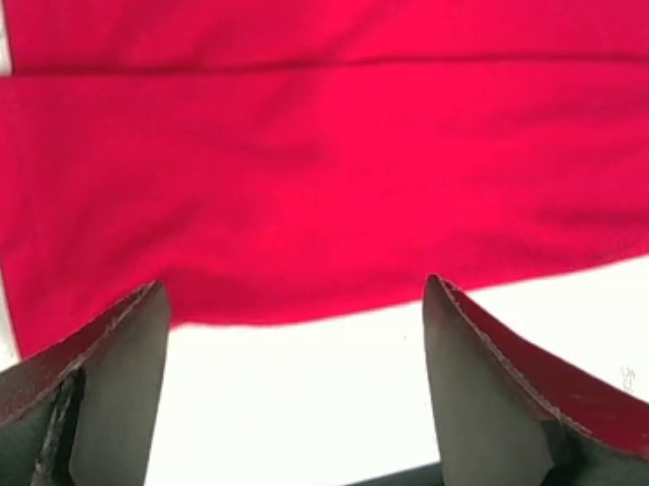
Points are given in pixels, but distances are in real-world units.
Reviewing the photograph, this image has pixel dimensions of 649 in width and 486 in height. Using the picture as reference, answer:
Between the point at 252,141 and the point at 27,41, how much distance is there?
0.10 metres

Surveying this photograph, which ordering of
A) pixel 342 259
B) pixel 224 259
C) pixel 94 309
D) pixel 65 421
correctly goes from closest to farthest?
pixel 65 421 → pixel 94 309 → pixel 224 259 → pixel 342 259

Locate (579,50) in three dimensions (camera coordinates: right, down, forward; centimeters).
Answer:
(14.1, -10.7, 38.1)

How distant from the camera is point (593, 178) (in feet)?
1.33

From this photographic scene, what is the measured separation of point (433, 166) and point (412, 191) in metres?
0.02

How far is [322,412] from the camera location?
365mm

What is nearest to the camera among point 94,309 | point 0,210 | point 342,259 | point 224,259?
point 0,210

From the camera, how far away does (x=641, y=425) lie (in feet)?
0.24

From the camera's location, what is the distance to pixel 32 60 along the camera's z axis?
0.27 metres

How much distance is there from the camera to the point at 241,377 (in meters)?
0.34

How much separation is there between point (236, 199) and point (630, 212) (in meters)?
0.25

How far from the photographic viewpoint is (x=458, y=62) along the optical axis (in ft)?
1.15

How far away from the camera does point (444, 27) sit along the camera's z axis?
342 millimetres

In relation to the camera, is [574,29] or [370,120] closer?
[370,120]

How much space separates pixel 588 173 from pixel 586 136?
2.2 centimetres

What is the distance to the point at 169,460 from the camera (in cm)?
33.4

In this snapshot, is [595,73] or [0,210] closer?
[0,210]

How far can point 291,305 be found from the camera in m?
0.34

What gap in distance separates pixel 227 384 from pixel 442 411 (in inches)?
8.99

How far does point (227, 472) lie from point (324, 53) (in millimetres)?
211

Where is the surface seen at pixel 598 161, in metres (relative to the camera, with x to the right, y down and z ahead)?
(0.160, -0.048, 0.404)

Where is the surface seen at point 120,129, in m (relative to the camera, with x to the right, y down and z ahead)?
(-0.086, -0.048, 0.285)

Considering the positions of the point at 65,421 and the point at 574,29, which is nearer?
the point at 65,421
